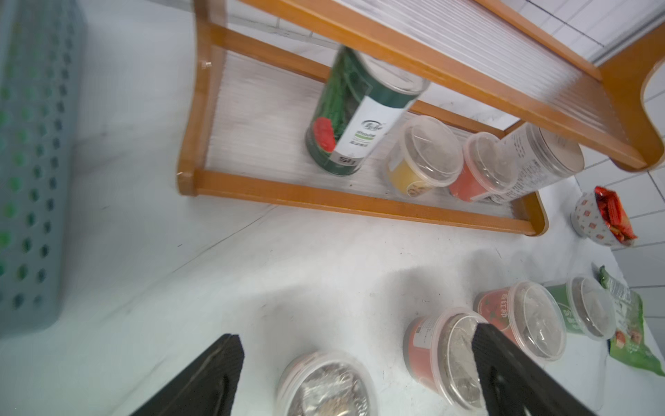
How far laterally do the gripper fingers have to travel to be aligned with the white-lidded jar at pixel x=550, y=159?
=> Right by 24.9 cm.
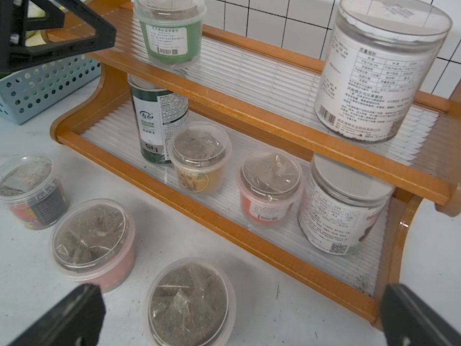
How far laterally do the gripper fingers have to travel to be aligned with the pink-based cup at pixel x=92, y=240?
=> Left by 15.1 cm.
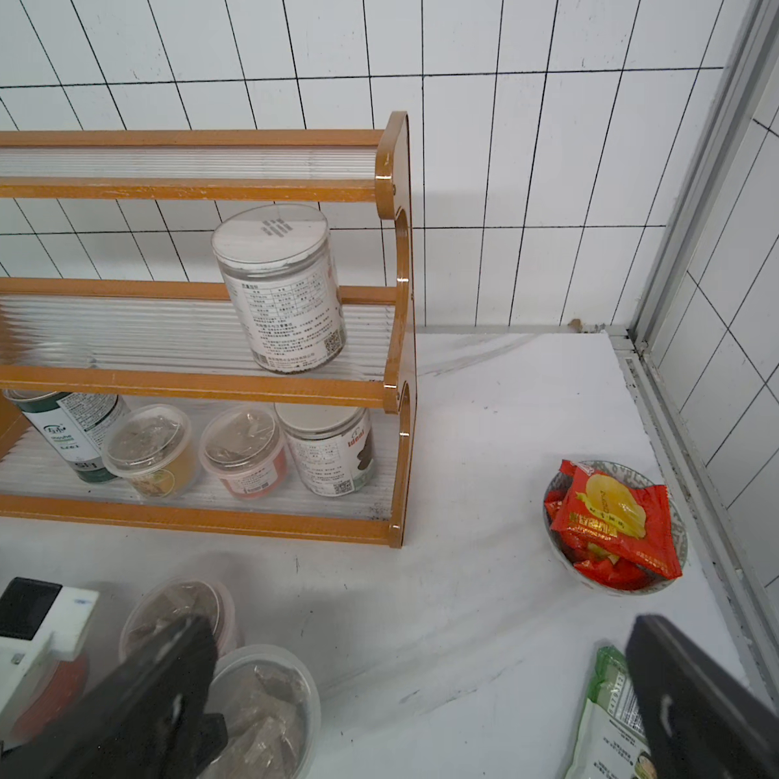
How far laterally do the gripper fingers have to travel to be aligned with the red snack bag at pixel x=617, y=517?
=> Right by 16.3 cm.
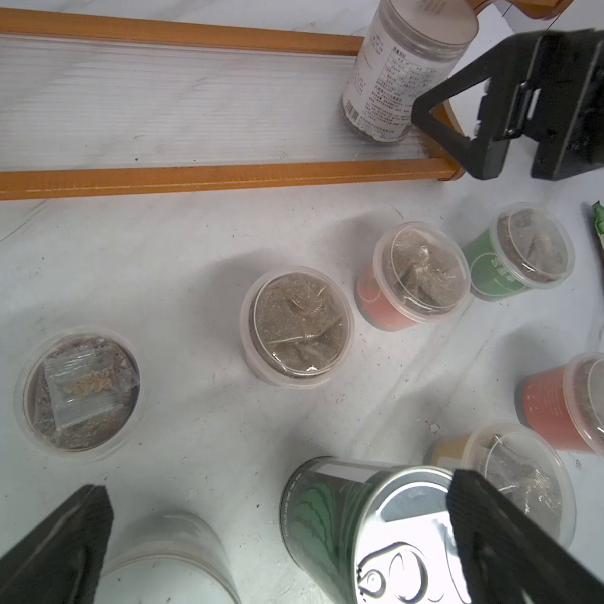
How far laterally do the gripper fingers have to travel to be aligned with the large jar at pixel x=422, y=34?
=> Right by 13.0 cm.
